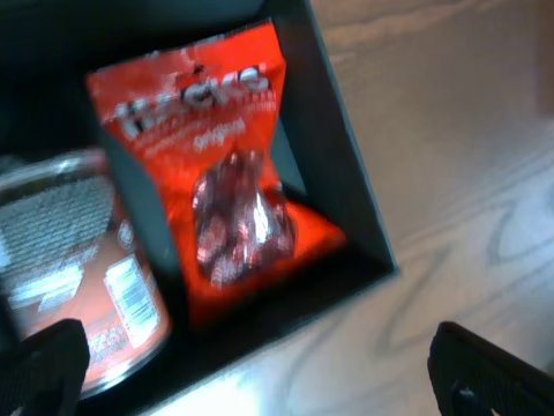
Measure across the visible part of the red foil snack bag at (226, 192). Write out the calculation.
True size ≈ 14.4 cm
Endpoints: (178, 49), (259, 289)
Size in pixels = √((259 − 178)² + (289 − 49)²) = 253 px
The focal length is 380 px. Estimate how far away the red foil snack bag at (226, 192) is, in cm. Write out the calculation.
Distance from the camera = focal length × true size / size in pixels = 380 × 14.4 / 253 = 21.6 cm
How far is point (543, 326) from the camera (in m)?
0.367
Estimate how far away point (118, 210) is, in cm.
18.7
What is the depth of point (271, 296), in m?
0.233
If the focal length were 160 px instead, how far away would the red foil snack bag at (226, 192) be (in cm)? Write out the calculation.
Distance from the camera = focal length × true size / size in pixels = 160 × 14.4 / 253 = 9.1 cm
